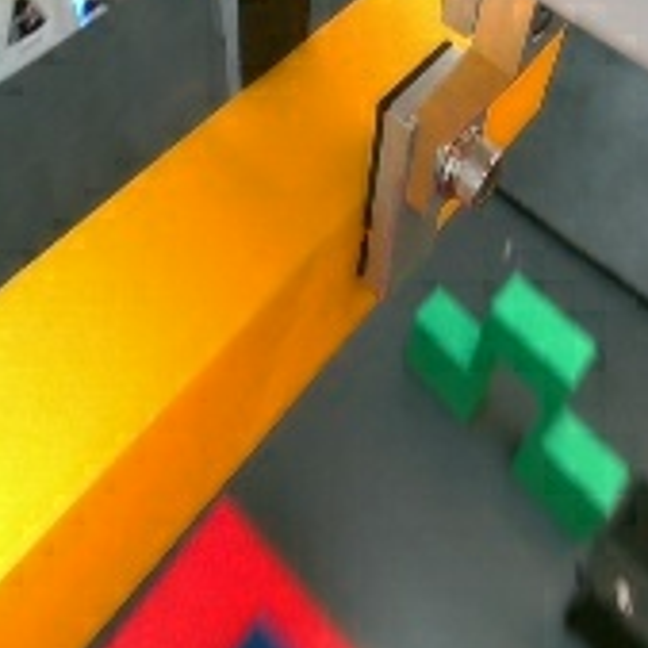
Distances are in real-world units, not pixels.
Input: What's the length of the vector from the spot at (485, 619) to the spot at (93, 327)? Tell me briefly.
Output: Just about 354 mm.
Input: What's the 3D distance the spot at (47, 40) to the spot at (82, 416)? Tell me briefly.
Output: That's roughly 485 mm.
Input: Estimate the distance between the camera and the spot at (93, 327). Tell me briefly.
Output: Around 111 mm.
Input: How far do you reckon the spot at (293, 128) is from the spot at (573, 554)? Tell me briefly.
Output: Close to 368 mm.
Input: How far back is the spot at (47, 40) relative to the spot at (293, 128), as seen by the camera? Tell me briefly.
Output: I'd say 359 mm.
Input: How far is the spot at (504, 619) from where the picture was taken? Tell me briefly.
Output: Estimated at 400 mm.
Input: Between the spot at (573, 554) and the spot at (82, 416), what's closest to the camera? Tell me briefly.
Output: The spot at (82, 416) is closer to the camera.
